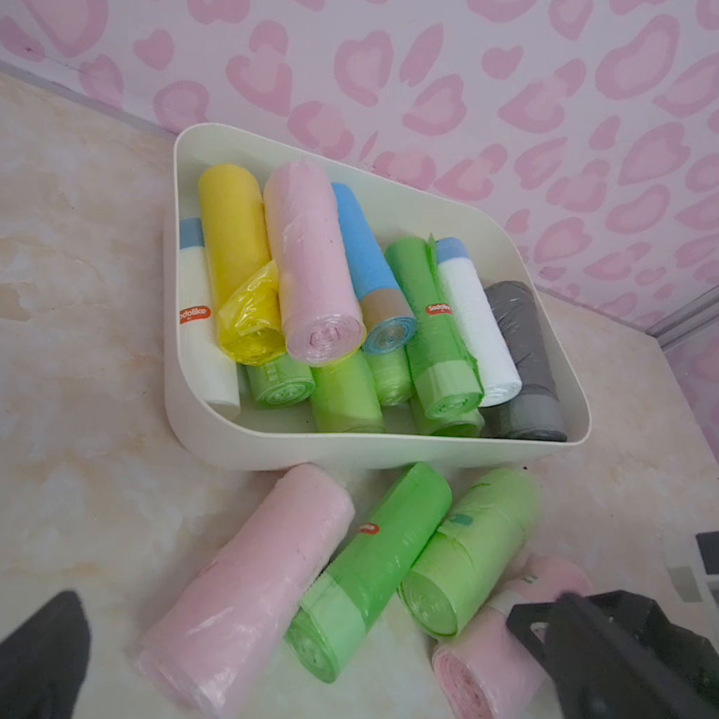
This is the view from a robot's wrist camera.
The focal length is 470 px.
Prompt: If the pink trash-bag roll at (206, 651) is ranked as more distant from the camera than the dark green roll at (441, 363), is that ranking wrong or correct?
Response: wrong

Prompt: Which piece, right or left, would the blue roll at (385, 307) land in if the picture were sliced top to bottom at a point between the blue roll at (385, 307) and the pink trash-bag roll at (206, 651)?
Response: right

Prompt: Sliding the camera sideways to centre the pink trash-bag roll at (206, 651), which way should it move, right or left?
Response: left

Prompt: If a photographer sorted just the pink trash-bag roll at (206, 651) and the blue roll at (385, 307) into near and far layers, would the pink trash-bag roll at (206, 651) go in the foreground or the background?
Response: the foreground

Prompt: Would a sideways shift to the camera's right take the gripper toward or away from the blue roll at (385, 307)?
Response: toward

